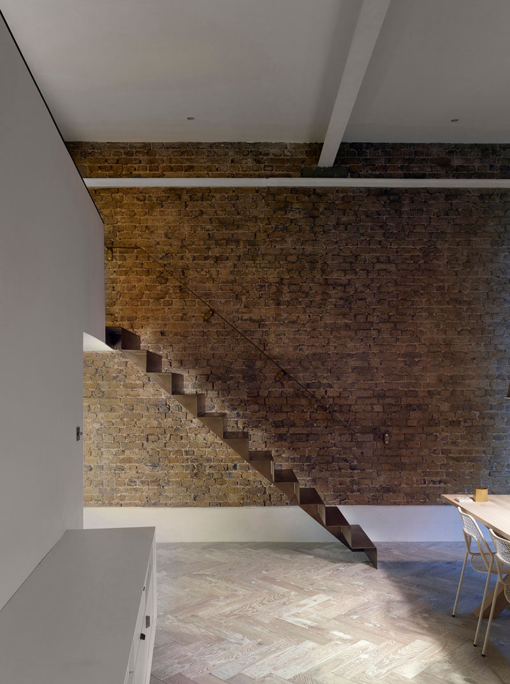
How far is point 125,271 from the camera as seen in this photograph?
6414 mm

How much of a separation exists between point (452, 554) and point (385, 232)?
3581 millimetres

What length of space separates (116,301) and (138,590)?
14.0 feet

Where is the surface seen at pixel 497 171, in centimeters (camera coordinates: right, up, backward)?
(284, 199, -657)

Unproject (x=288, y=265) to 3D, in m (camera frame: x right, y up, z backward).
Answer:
(0.38, 0.88, -6.45)

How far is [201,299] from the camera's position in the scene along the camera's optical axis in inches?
253

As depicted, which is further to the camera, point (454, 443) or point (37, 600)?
point (454, 443)

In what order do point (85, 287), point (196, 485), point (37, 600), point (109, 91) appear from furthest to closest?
point (196, 485)
point (109, 91)
point (85, 287)
point (37, 600)

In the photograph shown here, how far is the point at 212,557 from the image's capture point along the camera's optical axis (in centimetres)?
572

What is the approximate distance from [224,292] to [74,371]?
289 centimetres

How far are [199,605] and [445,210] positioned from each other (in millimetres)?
4949

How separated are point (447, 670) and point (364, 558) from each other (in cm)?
223

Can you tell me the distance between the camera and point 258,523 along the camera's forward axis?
6312mm

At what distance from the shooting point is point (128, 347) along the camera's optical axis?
5910 millimetres

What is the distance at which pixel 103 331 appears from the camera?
5188 mm

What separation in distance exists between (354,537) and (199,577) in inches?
65.0

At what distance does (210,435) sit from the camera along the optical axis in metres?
6.38

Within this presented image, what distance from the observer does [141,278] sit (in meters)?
6.41

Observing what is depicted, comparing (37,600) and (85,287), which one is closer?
(37,600)

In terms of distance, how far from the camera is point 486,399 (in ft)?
21.1

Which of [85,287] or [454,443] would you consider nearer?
[85,287]

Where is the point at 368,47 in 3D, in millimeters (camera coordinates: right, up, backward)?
(860, 2238, -4266)

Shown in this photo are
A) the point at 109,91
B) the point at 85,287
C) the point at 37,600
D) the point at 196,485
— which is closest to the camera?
the point at 37,600
